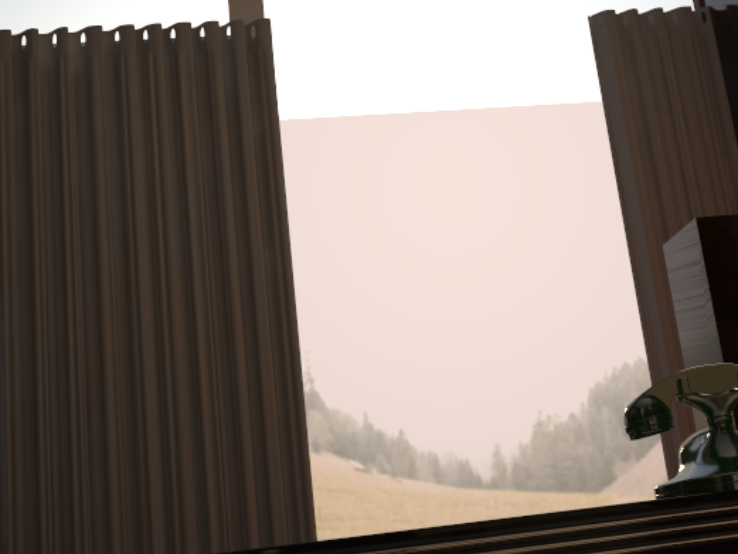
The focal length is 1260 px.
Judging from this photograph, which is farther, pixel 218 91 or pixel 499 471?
pixel 499 471

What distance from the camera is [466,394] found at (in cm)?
653

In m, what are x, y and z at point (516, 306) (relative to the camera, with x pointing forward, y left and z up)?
(6.68, -0.78, -0.16)

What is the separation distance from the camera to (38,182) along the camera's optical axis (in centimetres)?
583

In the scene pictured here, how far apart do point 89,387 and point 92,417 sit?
132mm

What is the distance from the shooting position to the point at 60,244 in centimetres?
581

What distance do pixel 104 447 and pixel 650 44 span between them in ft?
11.0

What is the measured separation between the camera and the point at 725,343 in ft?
11.8

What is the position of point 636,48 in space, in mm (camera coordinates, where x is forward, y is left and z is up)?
(6322, -1374, 1169)

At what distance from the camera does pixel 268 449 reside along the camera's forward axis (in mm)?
5624

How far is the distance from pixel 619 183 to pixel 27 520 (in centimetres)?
317

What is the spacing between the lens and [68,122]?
5912 mm

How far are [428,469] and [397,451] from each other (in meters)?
0.18

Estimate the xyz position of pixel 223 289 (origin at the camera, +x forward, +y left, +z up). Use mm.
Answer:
(5825, 665, -55)

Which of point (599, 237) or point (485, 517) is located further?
point (599, 237)

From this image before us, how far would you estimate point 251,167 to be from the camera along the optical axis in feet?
19.5

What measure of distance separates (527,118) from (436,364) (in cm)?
150

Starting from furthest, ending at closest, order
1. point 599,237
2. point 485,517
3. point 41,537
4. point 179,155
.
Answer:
point 599,237 > point 485,517 > point 179,155 > point 41,537

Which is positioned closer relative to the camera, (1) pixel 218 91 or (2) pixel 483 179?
(1) pixel 218 91

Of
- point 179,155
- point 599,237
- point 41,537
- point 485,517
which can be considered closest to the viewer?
point 41,537

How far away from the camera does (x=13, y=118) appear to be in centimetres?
595

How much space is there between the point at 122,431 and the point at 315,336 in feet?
4.09

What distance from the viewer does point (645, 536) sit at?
1.13 m
